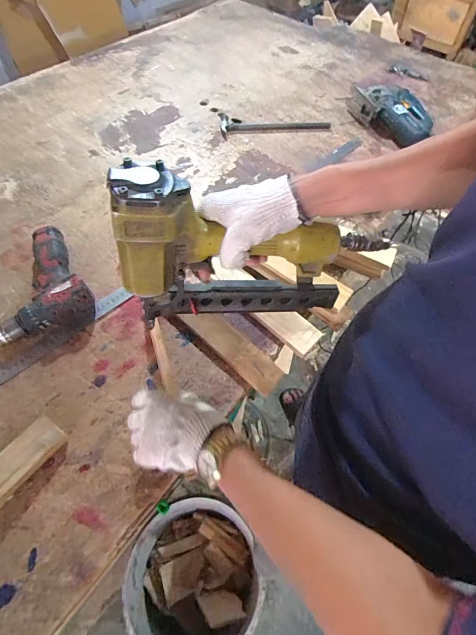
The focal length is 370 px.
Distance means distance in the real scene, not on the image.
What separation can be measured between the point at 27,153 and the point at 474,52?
2508mm

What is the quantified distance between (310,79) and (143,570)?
52.57 inches

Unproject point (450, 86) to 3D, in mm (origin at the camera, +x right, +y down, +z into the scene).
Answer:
(640, -696, 1010)

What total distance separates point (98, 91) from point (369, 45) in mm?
874

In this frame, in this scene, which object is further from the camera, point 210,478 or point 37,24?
point 37,24

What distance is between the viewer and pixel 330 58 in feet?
3.494

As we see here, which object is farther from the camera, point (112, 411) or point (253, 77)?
point (253, 77)

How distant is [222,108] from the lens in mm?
954

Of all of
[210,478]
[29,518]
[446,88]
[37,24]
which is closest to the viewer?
[210,478]

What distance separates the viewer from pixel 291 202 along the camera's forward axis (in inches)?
14.40

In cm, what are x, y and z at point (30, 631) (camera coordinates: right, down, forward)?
(-22.4, 33.5, 46.7)

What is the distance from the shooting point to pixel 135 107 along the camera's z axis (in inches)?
37.96

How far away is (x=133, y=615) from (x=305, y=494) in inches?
27.67

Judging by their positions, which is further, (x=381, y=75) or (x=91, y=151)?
(x=381, y=75)

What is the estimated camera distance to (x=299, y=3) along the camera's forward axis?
193.8 cm

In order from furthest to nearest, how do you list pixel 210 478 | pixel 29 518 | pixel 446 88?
1. pixel 446 88
2. pixel 29 518
3. pixel 210 478

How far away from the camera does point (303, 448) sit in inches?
18.98

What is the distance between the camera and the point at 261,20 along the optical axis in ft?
3.858

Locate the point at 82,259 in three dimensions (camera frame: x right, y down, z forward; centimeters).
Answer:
(-29.5, -11.7, 71.9)

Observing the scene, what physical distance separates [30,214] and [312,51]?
38.60 inches

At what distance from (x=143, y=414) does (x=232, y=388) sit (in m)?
0.153

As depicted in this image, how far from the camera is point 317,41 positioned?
112.9 cm

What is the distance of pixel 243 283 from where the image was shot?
1.660ft
